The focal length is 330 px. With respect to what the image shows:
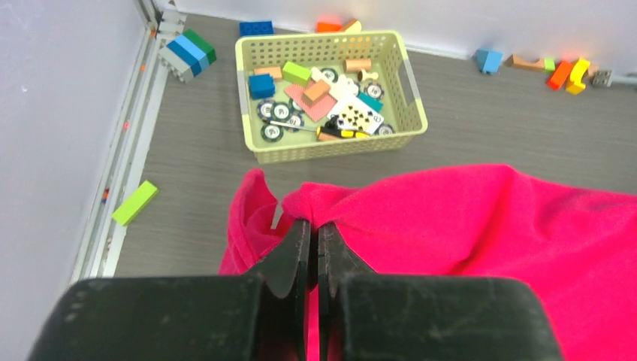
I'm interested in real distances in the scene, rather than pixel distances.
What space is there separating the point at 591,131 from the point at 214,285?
2.894 feet

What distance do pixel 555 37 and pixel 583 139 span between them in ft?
0.712

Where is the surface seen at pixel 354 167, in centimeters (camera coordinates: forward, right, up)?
(58.5, 6.4, 2.5)

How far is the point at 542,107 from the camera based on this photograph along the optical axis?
2.244 ft

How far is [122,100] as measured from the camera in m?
0.593

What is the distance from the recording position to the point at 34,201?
1.381 feet

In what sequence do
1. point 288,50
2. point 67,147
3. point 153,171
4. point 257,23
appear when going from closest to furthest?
point 67,147
point 153,171
point 288,50
point 257,23

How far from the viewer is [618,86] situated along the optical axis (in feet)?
2.393

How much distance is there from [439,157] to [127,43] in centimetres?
62.2

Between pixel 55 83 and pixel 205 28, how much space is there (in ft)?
0.986

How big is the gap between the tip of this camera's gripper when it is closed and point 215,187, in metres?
0.428

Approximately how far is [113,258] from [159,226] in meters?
0.079

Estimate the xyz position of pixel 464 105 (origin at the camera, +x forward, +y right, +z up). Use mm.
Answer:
(659, 298, 154)

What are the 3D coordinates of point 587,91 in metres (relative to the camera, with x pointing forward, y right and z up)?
(0.714, 0.597, 0.200)

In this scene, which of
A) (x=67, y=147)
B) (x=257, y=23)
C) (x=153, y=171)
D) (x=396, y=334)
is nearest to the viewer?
(x=396, y=334)

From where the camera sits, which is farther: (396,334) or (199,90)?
(199,90)

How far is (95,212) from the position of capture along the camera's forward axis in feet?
1.727

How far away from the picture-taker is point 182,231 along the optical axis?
515 millimetres

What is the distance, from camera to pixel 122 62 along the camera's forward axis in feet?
1.930

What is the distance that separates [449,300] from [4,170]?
1.661 ft

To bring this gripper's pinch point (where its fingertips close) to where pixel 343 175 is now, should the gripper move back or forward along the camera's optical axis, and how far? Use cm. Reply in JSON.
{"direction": "forward", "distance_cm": 42.9}

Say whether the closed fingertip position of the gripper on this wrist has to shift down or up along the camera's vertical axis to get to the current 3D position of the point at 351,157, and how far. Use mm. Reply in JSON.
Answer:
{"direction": "up", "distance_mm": 62}

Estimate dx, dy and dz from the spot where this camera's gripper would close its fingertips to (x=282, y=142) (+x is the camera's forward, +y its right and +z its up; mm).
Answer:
(431, -61, 88)

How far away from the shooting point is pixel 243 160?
22.21 inches

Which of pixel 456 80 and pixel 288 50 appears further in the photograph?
pixel 456 80

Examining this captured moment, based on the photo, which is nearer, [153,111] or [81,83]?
[81,83]

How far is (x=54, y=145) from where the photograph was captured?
0.444m
